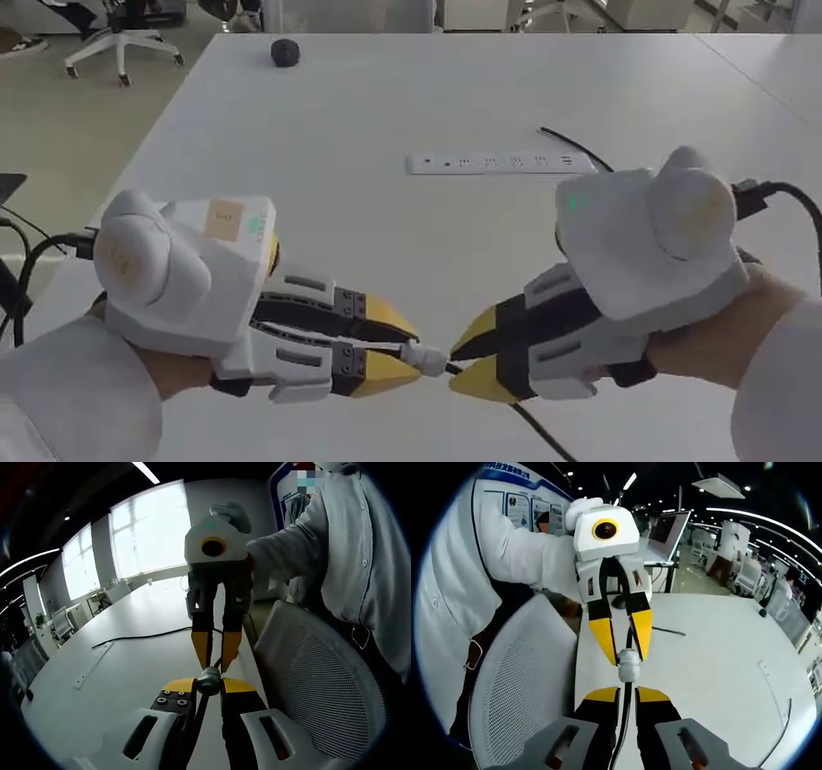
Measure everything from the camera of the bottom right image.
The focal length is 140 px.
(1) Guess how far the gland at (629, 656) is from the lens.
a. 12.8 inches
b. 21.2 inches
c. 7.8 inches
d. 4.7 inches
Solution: d. 4.7 inches
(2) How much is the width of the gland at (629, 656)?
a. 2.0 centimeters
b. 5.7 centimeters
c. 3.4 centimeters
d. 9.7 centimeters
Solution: a. 2.0 centimeters
